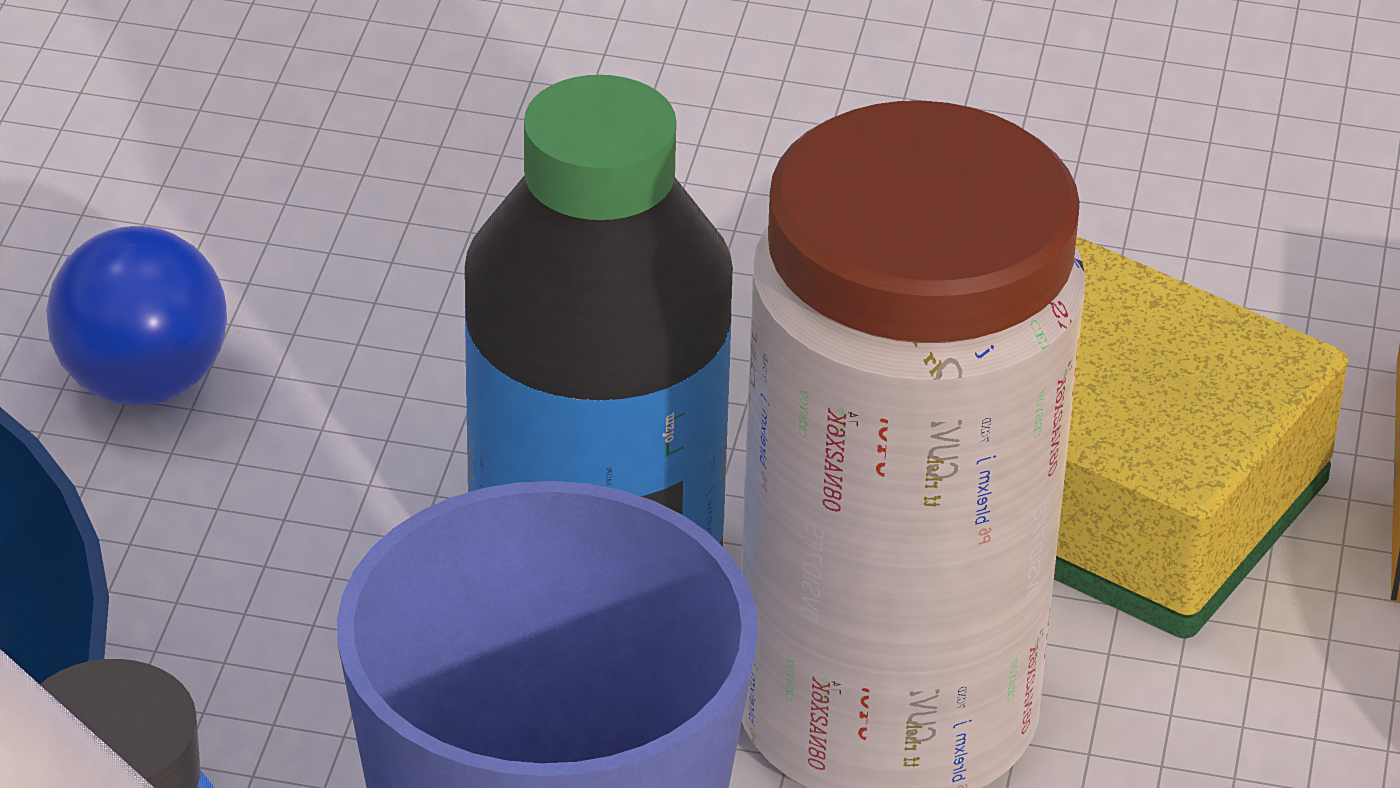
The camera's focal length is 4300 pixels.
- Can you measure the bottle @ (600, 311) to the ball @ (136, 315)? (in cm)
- roughly 13.5 cm
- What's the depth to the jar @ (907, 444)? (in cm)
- roughly 80.2 cm
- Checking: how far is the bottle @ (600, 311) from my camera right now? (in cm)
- roughly 84.7 cm
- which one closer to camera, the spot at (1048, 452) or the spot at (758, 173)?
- the spot at (1048, 452)
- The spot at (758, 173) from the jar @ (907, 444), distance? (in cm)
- roughly 23.8 cm
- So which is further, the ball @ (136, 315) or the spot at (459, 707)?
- the ball @ (136, 315)
